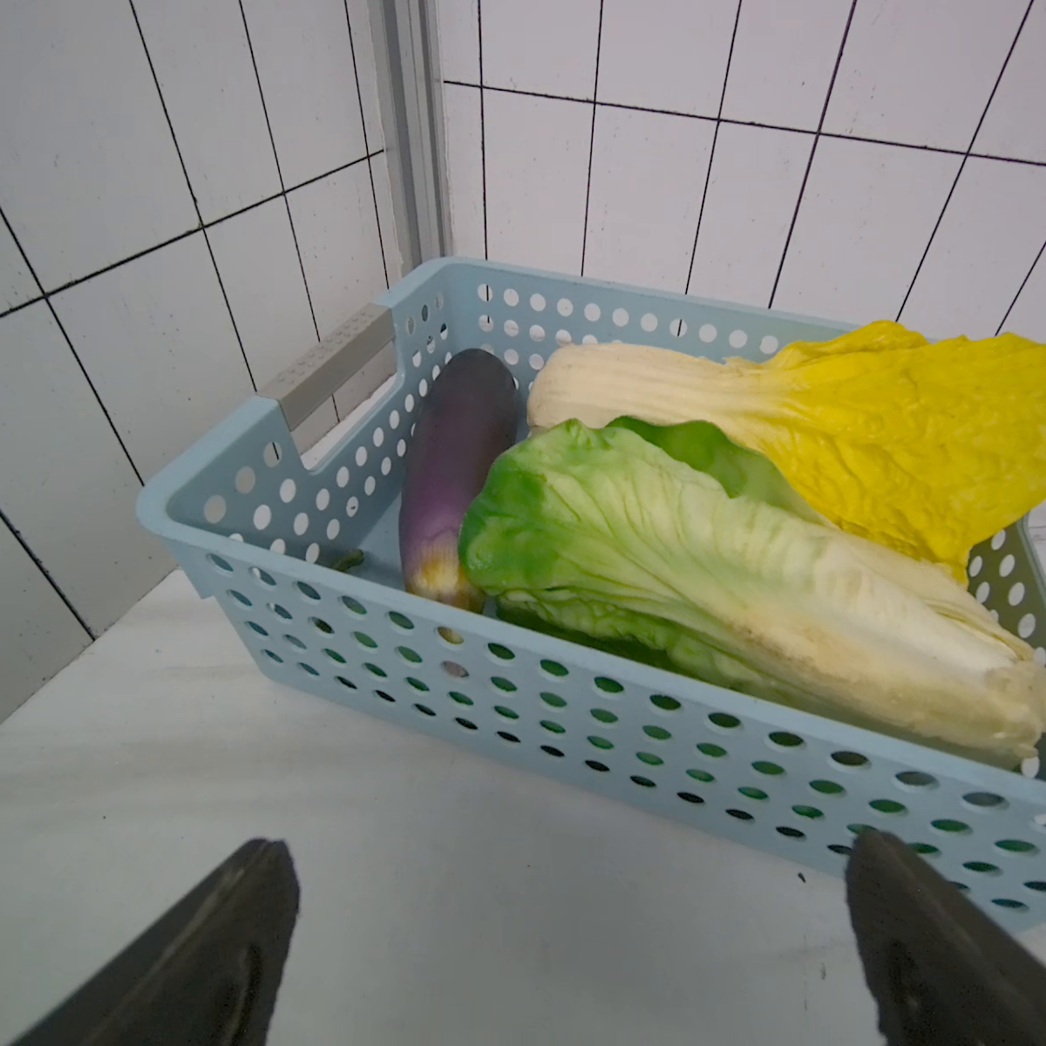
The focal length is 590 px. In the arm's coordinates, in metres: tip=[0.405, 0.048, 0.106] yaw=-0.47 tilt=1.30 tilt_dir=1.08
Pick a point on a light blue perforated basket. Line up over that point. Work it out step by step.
Light blue perforated basket: pixel (594, 723)
Spot straight below the gripper: (522, 998)
Error right in the picture ≈ 0.015 m
Error up in the picture ≈ 0.047 m
Picture right, in the arm's axes = (cos(yaw), sin(yaw)) = (cos(-0.47), sin(-0.47)) = (0.892, -0.453)
Picture up, in the arm's axes = (-sin(yaw), cos(yaw)) = (0.453, 0.892)
Move = error right × picture right + error up × picture up = 0.015 × (0.892, -0.453) + 0.047 × (0.453, 0.892) = (0.035, 0.035) m
Goal = tip + move = (0.405, 0.048) + (0.035, 0.035) = (0.440, 0.083) m
Length of the move = √(0.035² + 0.035²) = 0.049 m
Lined up before the move (within 0.02 m)? 0.049 ≥ 0.02, so no
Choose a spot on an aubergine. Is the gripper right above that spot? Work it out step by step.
Aubergine: pixel (458, 452)
Spot straight below the gripper: (522, 998)
Error right in the picture ≈ -0.032 m
Error up in the picture ≈ 0.149 m
Picture right, in the arm's axes = (cos(yaw), sin(yaw)) = (cos(-0.47), sin(-0.47)) = (0.892, -0.453)
Picture up, in the arm's axes = (-sin(yaw), cos(yaw)) = (0.453, 0.892)
Move = error right × picture right + error up × picture up = -0.032 × (0.892, -0.453) + 0.149 × (0.453, 0.892) = (0.039, 0.147) m
Goal = tip + move = (0.405, 0.048) + (0.039, 0.147) = (0.444, 0.195) m
Length of the move = √(0.039² + 0.147²) = 0.152 m
Lined up (within 0.02 m)? 0.152 ≥ 0.02, so no
